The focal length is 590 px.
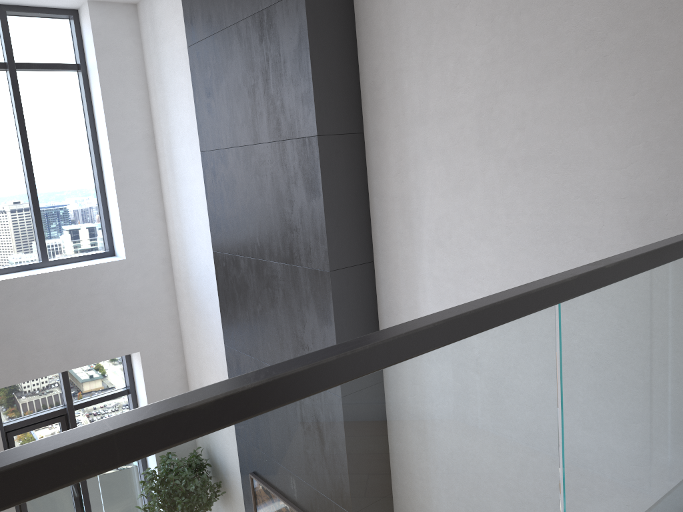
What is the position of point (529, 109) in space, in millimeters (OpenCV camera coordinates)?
(778, -607, 2452)

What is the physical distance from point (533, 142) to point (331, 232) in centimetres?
120

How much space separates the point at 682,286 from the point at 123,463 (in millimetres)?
1590

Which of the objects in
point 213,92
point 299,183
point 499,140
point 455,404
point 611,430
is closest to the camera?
point 455,404

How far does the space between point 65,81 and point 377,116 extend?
396 centimetres

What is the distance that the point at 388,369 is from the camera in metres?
1.03

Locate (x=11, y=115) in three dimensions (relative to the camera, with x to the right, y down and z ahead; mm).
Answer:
(-3070, -1313, 5505)

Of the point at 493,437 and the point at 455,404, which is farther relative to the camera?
the point at 493,437

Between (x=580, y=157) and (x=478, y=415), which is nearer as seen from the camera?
(x=478, y=415)

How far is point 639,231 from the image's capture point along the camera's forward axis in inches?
85.4

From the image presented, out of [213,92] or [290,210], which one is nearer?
[290,210]

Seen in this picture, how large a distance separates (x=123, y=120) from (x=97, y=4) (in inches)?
41.4

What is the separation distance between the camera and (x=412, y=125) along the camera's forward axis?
9.85 feet

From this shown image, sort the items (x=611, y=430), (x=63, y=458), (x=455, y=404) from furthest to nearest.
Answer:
(x=611, y=430), (x=455, y=404), (x=63, y=458)

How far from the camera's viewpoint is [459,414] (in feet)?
3.79

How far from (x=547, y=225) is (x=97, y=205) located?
16.1 ft

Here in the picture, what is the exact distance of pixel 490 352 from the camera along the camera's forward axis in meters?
1.20

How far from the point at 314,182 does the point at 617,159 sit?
1.56 metres

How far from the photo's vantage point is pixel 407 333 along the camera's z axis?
3.35 ft

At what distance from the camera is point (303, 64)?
311 centimetres

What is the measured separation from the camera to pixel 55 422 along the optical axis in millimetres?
5907

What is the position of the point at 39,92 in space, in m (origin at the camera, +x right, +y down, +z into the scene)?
(-2.87, -1.56, 5.63)

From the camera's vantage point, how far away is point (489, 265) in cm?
276
